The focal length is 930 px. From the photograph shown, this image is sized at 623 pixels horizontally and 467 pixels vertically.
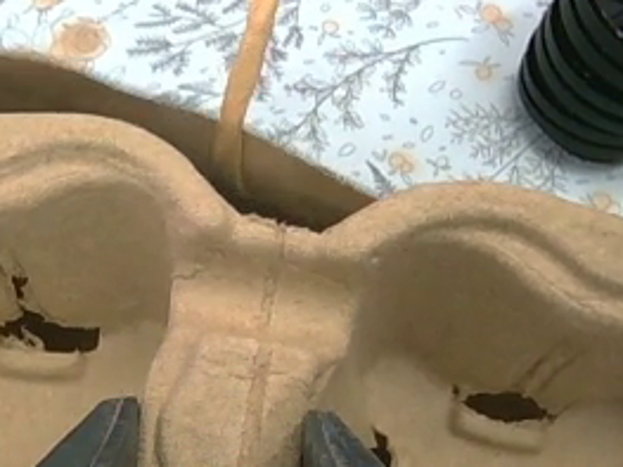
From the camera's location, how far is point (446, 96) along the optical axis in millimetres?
529

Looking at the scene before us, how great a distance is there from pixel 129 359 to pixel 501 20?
0.435 m

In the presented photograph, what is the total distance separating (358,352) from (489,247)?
2.7cm

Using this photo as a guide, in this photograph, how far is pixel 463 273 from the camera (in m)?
0.162

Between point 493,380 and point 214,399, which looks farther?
point 493,380

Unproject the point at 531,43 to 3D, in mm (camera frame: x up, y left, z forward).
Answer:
(97, -113, 504)

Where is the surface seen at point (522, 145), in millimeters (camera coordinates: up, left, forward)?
(46, -113, 519)

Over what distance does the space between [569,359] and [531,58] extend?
0.351 metres

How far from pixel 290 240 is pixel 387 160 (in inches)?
14.33

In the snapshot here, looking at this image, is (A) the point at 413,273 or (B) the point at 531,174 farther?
(B) the point at 531,174

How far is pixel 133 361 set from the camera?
17.3cm

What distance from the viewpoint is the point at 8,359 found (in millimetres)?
177

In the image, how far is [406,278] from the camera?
161 mm

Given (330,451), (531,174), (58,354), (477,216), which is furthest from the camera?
(531,174)

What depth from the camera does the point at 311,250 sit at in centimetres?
14.7

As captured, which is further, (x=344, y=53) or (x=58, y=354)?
(x=344, y=53)

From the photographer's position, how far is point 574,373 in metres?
0.177

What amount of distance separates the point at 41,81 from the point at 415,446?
97 millimetres

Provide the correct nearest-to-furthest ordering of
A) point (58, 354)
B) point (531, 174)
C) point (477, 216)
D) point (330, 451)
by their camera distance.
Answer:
point (330, 451) → point (477, 216) → point (58, 354) → point (531, 174)

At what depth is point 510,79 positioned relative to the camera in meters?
0.539

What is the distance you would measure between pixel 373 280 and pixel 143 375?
0.049 m

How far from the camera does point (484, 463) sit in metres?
0.182

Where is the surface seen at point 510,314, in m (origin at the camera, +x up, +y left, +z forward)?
(-0.014, -0.035, 0.167)
